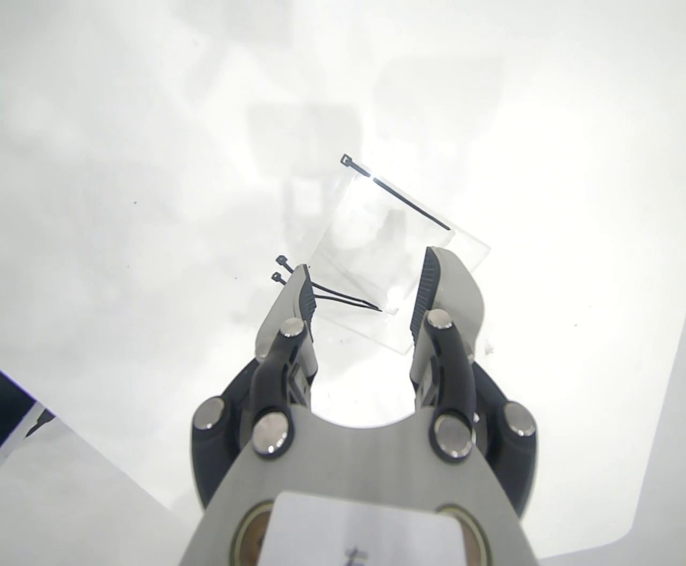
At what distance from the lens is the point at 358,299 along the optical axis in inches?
7.67

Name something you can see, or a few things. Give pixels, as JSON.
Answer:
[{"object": "single zip tie", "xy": [399, 198]}, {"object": "clear plastic sheet", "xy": [369, 262]}]

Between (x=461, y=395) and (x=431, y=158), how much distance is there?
0.473 ft

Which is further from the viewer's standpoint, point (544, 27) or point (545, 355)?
point (545, 355)

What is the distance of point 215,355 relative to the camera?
0.679ft

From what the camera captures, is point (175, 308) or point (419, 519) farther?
point (175, 308)

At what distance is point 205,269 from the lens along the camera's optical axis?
0.178 m

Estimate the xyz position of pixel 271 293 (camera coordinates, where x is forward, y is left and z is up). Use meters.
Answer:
(0.188, 0.073, -0.023)

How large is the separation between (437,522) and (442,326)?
48 millimetres

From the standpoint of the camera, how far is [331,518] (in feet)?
0.144

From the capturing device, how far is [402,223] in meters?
0.174

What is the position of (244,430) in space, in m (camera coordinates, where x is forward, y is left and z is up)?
(0.071, 0.036, -0.049)

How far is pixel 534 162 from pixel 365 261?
0.136 metres

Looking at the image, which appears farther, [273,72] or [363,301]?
[363,301]

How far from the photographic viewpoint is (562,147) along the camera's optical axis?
0.162 metres

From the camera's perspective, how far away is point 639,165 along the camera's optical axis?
0.170 m

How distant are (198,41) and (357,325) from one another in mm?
207

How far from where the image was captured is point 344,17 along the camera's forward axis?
0.428ft
